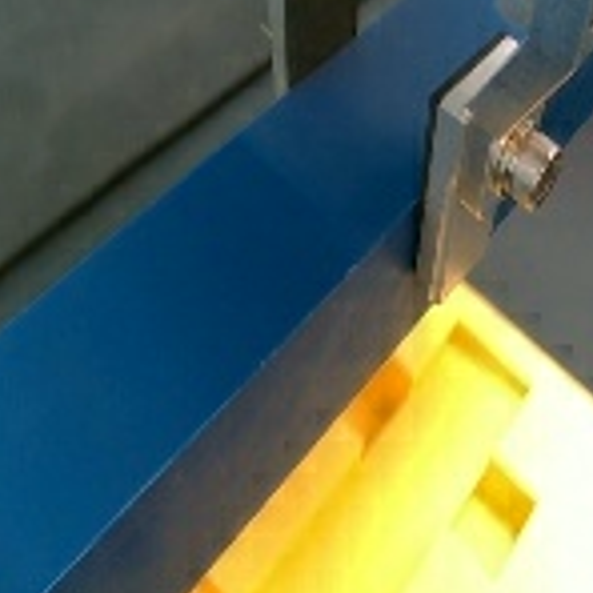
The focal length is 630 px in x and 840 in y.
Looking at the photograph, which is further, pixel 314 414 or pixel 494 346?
pixel 494 346

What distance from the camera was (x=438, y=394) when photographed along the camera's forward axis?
0.884 ft

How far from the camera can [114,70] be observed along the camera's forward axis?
37.9cm

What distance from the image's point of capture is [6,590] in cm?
9.6

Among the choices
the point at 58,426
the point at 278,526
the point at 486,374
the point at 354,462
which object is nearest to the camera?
the point at 58,426

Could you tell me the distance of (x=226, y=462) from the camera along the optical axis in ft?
0.394

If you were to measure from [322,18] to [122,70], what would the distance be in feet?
0.856

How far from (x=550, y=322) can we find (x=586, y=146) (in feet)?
0.417

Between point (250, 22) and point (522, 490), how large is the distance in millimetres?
298

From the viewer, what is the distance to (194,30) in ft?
1.337

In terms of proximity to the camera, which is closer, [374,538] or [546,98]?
[546,98]

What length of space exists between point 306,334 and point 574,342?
265mm

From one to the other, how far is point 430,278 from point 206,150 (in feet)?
0.949

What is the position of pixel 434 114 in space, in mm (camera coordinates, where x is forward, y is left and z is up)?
(118, -26, 26)

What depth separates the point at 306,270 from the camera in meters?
0.126

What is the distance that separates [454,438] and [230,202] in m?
0.159

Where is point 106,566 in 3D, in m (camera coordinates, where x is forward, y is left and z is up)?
(0.105, 0.031, -0.034)

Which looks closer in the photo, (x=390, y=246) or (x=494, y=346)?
(x=390, y=246)

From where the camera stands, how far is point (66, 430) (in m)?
0.109

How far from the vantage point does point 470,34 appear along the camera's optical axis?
0.162 meters

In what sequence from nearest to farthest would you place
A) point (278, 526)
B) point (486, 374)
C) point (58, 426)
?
point (58, 426) → point (278, 526) → point (486, 374)

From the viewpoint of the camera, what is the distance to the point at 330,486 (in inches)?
9.43

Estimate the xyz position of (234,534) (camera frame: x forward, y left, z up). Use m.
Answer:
(0.138, 0.014, -0.039)
